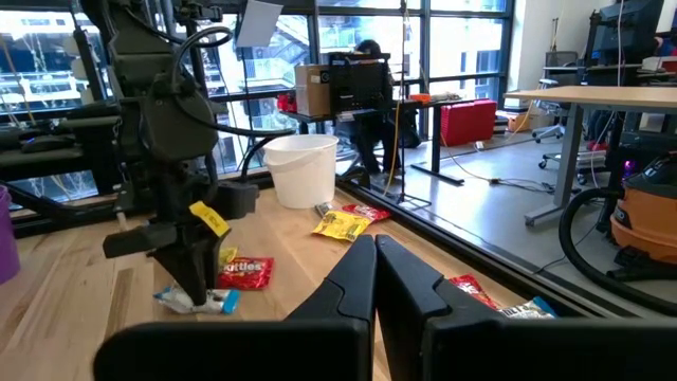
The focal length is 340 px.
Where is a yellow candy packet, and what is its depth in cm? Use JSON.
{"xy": [342, 225], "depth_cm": 54.2}
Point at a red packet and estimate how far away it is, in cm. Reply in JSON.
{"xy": [377, 215], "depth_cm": 57.5}
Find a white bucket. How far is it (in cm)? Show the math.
Location: (299, 159)
Opposite edges: (270, 171), (334, 171)
Span in the image = 334 - 270 = 64 px
Physical span ~ 12.0 cm
Depth = focal length * physical span / span in the image = 340 * 12.0 / 64 = 63.8 cm
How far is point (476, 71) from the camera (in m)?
4.736
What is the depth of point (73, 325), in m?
0.368
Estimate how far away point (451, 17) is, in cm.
436.7
